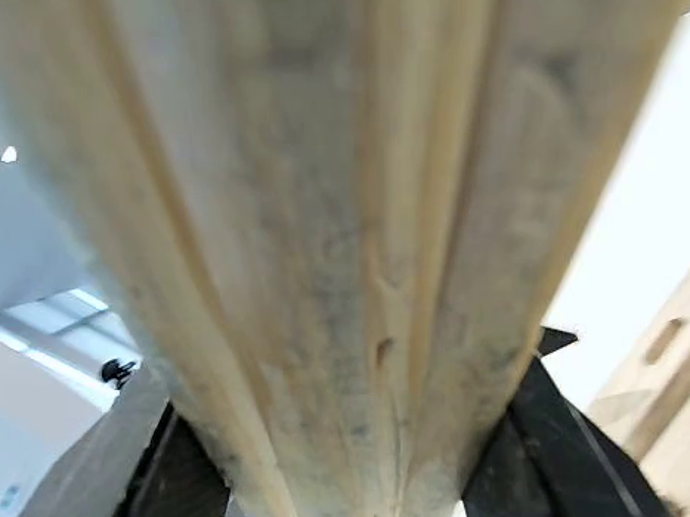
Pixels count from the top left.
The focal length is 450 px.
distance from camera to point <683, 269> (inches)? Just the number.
12.6
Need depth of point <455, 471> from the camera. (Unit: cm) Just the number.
6.9
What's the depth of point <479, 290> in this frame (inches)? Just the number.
2.1
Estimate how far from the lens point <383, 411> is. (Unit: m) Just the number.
0.059
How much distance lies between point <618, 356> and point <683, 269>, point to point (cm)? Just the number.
7.6
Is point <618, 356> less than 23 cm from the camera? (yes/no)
no
